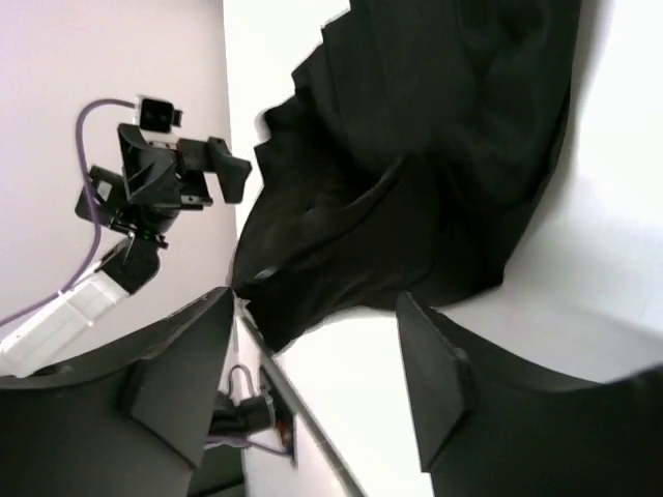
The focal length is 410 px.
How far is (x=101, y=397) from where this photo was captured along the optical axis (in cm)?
6.4

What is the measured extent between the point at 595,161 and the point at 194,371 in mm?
191

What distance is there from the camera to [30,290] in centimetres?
77.8

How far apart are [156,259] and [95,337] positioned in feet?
1.40

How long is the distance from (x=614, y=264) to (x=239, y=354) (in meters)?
0.92

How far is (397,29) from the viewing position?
0.903 feet

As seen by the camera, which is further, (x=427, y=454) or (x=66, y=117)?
(x=66, y=117)

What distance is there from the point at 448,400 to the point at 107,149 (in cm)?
86.0

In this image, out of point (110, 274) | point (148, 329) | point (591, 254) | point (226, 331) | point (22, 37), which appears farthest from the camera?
point (22, 37)

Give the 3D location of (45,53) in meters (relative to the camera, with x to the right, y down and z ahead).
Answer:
(-0.508, -0.357, 0.710)

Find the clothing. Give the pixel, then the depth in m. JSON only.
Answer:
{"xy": [435, 155], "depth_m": 0.255}

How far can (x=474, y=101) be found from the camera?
0.753ft

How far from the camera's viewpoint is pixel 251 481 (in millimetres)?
1096

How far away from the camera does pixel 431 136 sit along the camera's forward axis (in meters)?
0.26

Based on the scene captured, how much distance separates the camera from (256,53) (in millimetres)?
623

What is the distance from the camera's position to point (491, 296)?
253 mm

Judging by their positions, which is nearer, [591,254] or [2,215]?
[591,254]

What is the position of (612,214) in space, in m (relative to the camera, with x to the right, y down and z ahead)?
(0.127, -0.018, 0.181)
